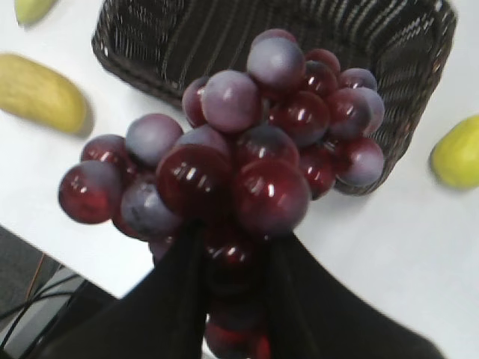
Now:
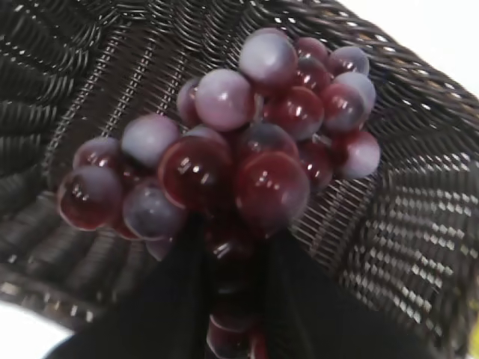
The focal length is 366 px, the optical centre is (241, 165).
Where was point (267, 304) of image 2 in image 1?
on the gripper
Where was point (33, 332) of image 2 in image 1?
hidden
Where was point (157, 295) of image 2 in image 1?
on the gripper
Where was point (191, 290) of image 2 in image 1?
on the gripper
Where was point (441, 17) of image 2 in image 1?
out of view
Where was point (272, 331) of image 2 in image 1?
on the gripper
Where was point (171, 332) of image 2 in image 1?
on the gripper
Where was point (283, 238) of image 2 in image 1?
on the gripper
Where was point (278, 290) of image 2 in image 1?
on the gripper
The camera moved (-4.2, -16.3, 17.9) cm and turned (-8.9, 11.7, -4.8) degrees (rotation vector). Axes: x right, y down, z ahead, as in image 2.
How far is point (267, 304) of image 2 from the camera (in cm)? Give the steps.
Match in image 1: it moves with the camera, so can't triangulate
Estimated depth ≈ 10.2 cm
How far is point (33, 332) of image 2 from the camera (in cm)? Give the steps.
Match in image 1: hidden, so can't triangulate
Estimated depth ≈ 24.4 cm
